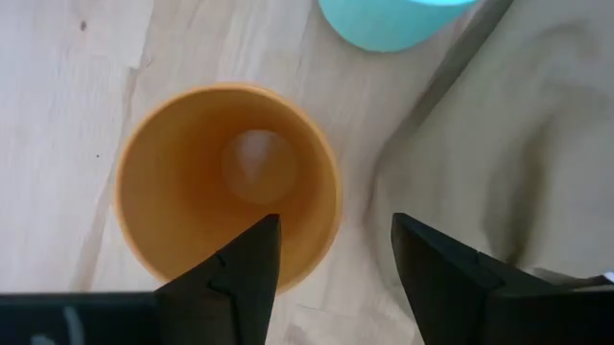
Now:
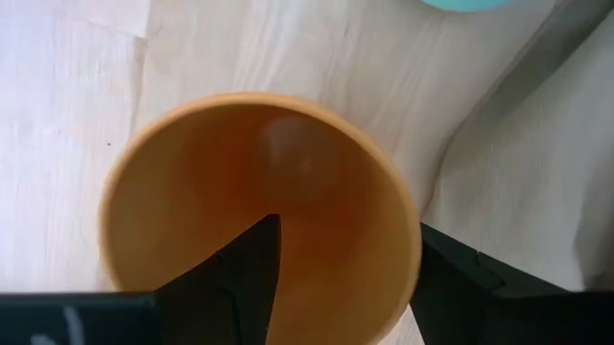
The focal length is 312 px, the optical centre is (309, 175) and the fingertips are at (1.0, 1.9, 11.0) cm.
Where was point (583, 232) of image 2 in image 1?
[488, 221]
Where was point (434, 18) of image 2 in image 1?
[363, 58]
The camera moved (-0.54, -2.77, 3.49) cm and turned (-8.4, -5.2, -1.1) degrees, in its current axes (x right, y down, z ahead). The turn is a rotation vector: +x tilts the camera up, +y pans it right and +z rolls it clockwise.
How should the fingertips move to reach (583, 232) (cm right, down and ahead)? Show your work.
Same point in image 1: (488, 221)
Lens distortion: small
With the camera's turn undone = (488, 221) rotated by (8.4, 5.2, 1.1) degrees = (525, 180)
Shift in x = 525 - 583 = -58 px
Pixels from centre = 525 - 309 = 216 px
Depth = (focal length · move right - pixels from centre · move ahead) / shift = (312 · (-0.54) - 216 · 3.49) / (-58) = (-168.48 - 753.84) / (-58) = -922.32 / (-58) = 15.9 cm
Right of the camera ≈ 14.2 cm
Down from the camera ≈ 2.9 cm
From the fingertips = (right, down, depth) - fingertips = (14.2, 2.9, 15.9) - (1.0, 1.9, 11.0) = (13.2, 1.0, 4.9) cm
Between the fingers? no
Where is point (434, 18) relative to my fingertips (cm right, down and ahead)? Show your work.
Same point in image 1: (363, 58)
Lens distortion: small
With the camera's turn undone = (363, 58) rotated by (8.4, 5.2, 1.1) degrees = (401, 1)
Shift in x = 401 - 434 = -33 px
Pixels from centre = 401 - 309 = 92 px
Depth = (focal length · move right - pixels from centre · move ahead) / shift = (312 · (-0.54) - 92 · 3.49) / (-33) = (-168.48 - 321.08) / (-33) = -489.56 / (-33) = 14.8 cm
Right of the camera ≈ 6.0 cm
Down from the camera ≈ -7.6 cm
From the fingertips = (right, down, depth) - fingertips = (6.0, -7.6, 14.8) - (1.0, 1.9, 11.0) = (5.0, -9.5, 3.8) cm
Between the fingers? no
